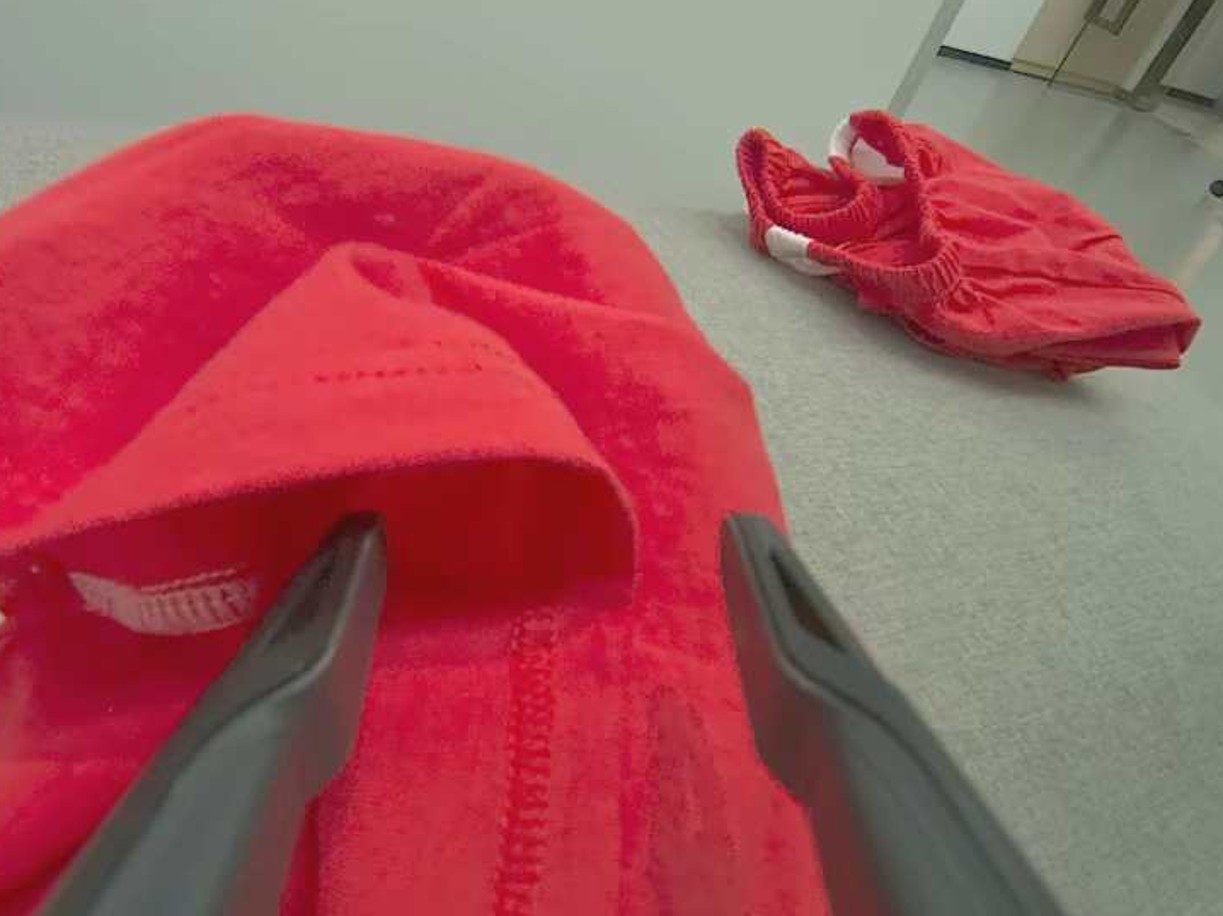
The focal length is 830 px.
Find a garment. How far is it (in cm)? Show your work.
Location: (973, 254)
Endpoints: (737, 146), (1178, 357)
Span in the image = sqrt((1178 - 737)^2 + (357 - 146)^2) = 489 px
Real span: about 20.2 cm
Distance = focal length * real span / span in the image = 830 * 20.2 / 489 = 34.3 cm
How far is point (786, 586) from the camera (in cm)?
9.0
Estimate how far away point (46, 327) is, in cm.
9.0
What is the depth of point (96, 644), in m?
0.113
